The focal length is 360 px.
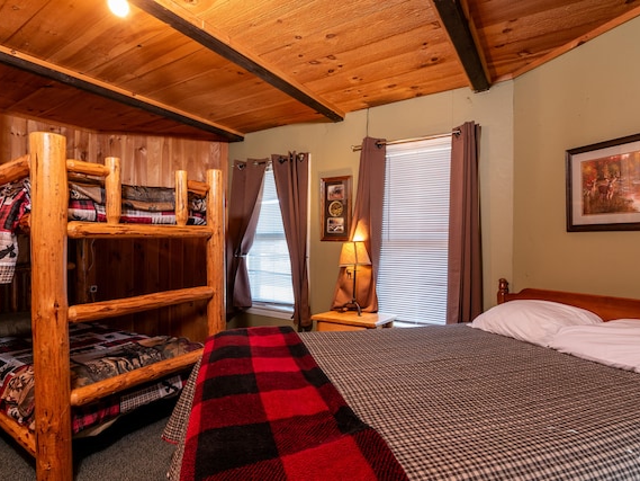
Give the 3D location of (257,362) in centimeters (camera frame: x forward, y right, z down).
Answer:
(140, -25, 47)

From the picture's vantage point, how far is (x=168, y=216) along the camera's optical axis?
2.09m

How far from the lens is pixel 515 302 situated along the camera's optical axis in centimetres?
205

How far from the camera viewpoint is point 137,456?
6.38 feet

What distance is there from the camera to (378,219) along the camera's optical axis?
3001mm

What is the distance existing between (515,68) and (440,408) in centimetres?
245

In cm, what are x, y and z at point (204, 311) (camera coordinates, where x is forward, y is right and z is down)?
(375, -121, 74)

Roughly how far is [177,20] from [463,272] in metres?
2.34

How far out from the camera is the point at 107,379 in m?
1.79

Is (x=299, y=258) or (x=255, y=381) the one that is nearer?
(x=255, y=381)

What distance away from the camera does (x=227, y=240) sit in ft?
12.8

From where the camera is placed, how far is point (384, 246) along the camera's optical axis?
10.2ft

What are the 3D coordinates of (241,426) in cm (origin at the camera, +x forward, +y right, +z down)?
(91, -20, 47)

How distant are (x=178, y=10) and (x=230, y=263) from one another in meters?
2.52

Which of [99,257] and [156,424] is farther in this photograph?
[99,257]

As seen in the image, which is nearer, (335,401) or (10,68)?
(335,401)

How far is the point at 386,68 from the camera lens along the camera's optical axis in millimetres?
2443

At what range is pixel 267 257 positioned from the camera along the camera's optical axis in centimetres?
385

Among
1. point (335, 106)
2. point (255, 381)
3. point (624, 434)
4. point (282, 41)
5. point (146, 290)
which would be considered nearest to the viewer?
point (624, 434)

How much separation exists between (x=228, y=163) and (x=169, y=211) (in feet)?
7.13

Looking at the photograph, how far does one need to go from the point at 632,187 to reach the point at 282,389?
2.06m

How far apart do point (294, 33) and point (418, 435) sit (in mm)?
2057

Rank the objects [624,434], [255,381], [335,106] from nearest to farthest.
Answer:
[624,434] < [255,381] < [335,106]
